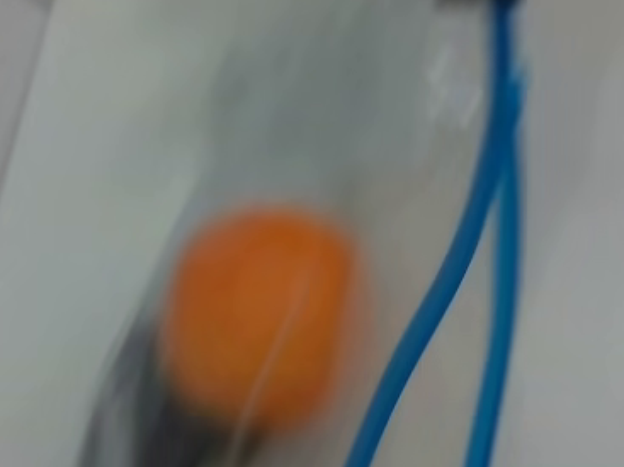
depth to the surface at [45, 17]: 0.624m
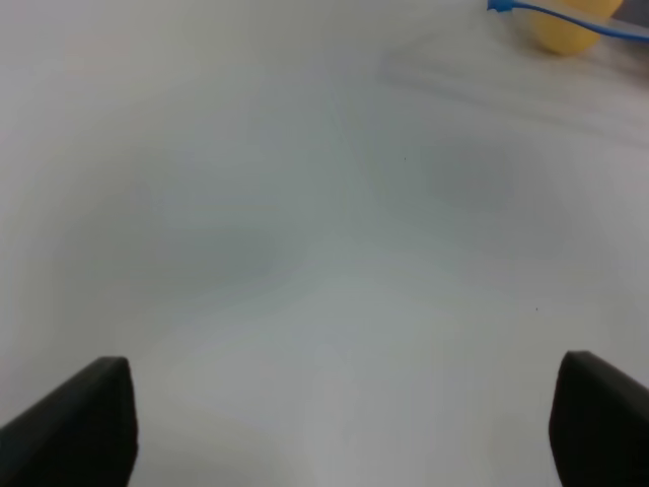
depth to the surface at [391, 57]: 0.549m
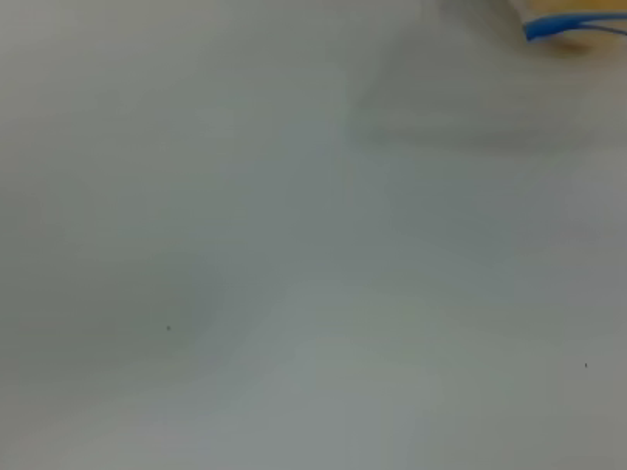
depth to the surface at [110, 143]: 0.498m
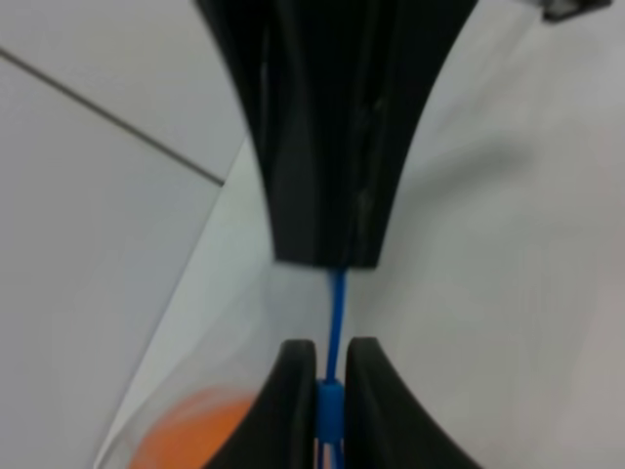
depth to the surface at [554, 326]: 0.240m
